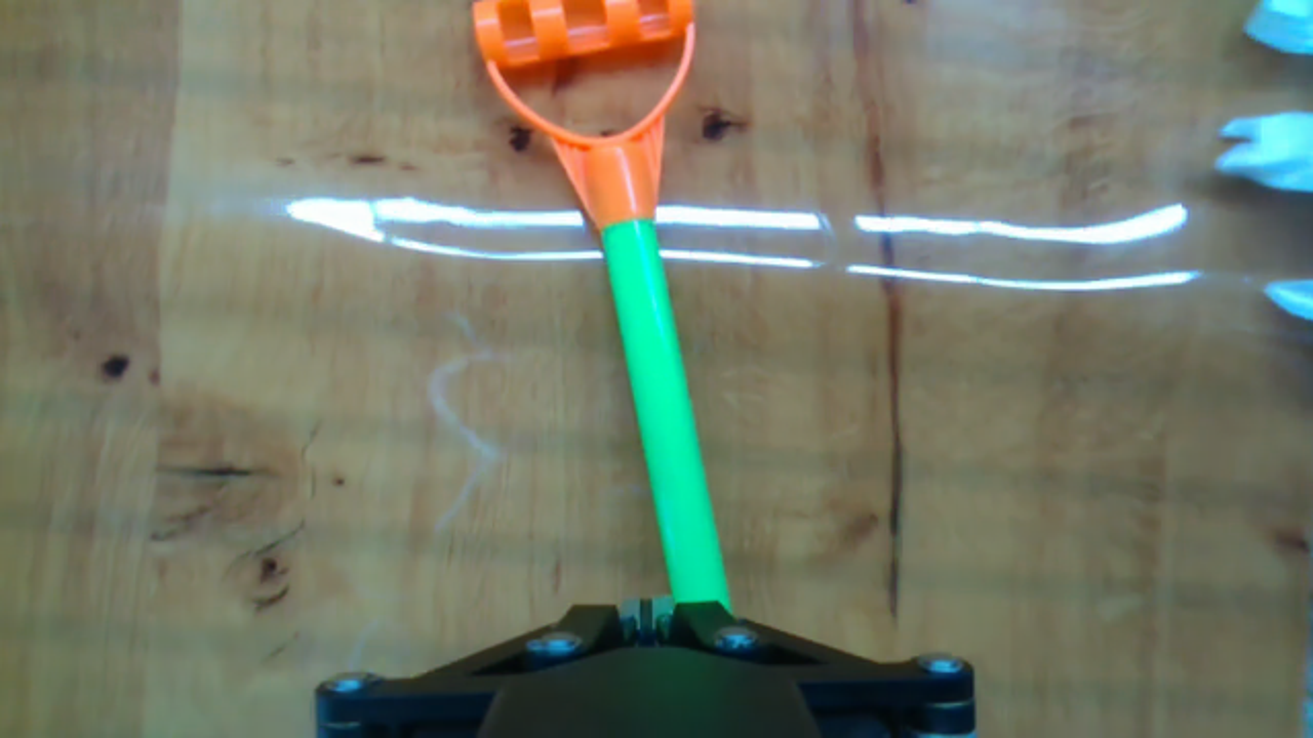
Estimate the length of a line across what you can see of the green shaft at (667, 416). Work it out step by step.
Physical size ~ 1.9 cm
Edge pixels: (638, 422), (692, 411)
Size in pixels = sqrt((692 - 638)**2 + (422 - 411)**2) = 55 px
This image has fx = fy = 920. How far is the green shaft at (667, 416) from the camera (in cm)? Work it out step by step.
Distance from the camera = focal length * physical size / size in pixels = 920 * 1.9 / 55 = 31.8 cm
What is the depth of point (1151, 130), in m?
0.356
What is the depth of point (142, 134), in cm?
33.2
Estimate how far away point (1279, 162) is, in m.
0.335
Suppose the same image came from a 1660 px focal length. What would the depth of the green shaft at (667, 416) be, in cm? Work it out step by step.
Distance from the camera = focal length * physical size / size in pixels = 1660 * 1.9 / 55 = 57.3 cm
